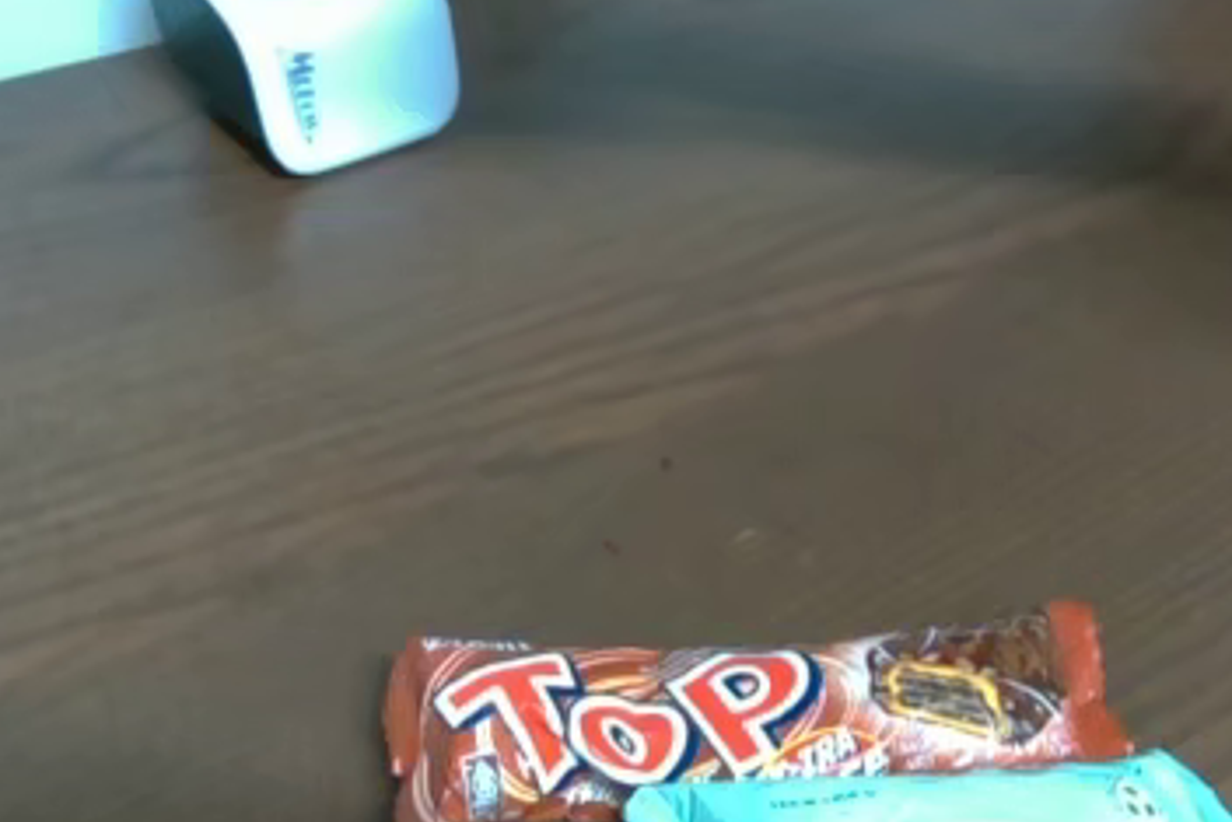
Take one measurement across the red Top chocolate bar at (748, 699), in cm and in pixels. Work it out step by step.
Physical size ≈ 17.1 cm
Opposite edges: (389, 745), (1097, 656)
Apparent size = √((1097 - 389)² + (745 - 656)²) = 714 px
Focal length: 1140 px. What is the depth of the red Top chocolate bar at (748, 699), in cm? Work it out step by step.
Depth = focal length × physical size / apparent size = 1140 × 17.1 / 714 = 27.3 cm
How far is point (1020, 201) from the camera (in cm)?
44.6
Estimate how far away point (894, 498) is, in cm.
33.1
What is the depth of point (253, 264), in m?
0.404
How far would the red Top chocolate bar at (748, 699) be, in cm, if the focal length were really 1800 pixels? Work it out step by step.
Depth = focal length × physical size / apparent size = 1800 × 17.1 / 714 = 43.1 cm
